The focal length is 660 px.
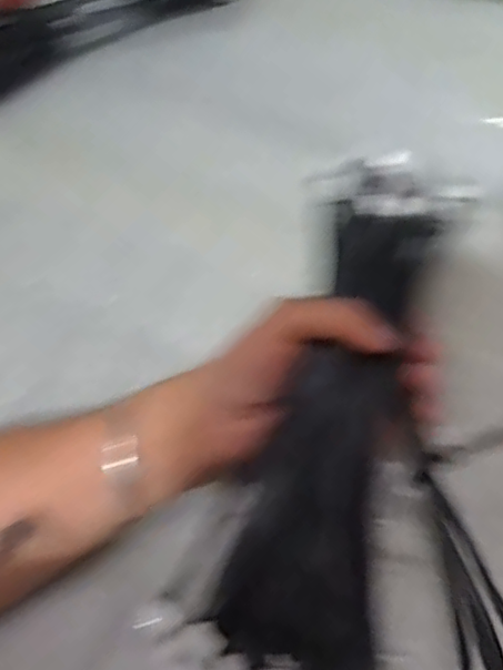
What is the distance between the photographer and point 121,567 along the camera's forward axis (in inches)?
13.83

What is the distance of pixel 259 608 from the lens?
1.000ft

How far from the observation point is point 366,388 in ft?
1.007

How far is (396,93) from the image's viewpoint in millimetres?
429

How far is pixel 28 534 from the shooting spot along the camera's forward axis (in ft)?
1.087

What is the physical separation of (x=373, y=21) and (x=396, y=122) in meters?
0.081

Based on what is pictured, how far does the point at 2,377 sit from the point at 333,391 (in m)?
0.214

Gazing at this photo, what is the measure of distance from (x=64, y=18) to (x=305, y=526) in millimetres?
396

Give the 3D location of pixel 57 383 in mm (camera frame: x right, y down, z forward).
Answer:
(-114, 25, 426)

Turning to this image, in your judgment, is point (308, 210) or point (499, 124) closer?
point (308, 210)

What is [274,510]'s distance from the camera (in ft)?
1.027

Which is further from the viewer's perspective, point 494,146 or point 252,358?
point 494,146

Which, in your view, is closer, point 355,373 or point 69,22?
point 355,373

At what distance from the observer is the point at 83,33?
489mm

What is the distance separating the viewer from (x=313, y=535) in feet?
1.019

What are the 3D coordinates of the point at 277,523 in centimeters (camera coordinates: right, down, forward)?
(1.3, 8.0, 31.2)

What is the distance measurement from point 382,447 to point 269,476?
53mm

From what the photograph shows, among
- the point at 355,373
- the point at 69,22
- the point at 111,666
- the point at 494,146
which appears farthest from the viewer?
the point at 69,22

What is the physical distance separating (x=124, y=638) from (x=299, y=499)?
0.353 feet

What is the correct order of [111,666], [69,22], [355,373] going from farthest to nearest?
[69,22] → [111,666] → [355,373]

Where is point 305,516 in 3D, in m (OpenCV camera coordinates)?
(0.026, 0.078, 0.311)

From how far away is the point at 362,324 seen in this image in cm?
30.7

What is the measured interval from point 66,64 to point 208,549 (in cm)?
37.5
